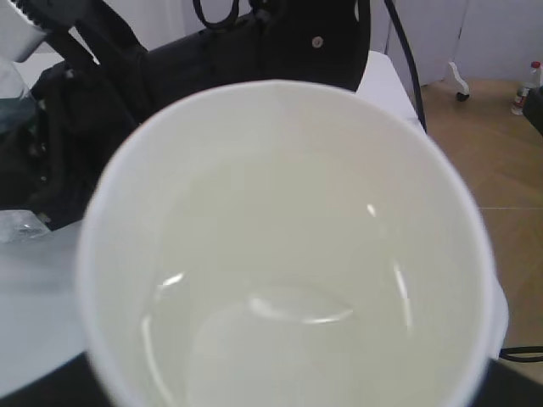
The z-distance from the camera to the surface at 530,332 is one hundred centimetres.
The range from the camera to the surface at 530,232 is one hundred twenty-four centimetres.
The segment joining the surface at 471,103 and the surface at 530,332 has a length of one hundred fourteen centimetres.
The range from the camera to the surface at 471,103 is one hundred eighty-five centimetres.
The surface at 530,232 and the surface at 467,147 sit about forty-five centimetres from each other.
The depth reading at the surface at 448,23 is one hundred fifty-seven centimetres.
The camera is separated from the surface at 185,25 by one hundred thirty-two centimetres.
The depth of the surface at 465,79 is one hundred eighty-three centimetres.
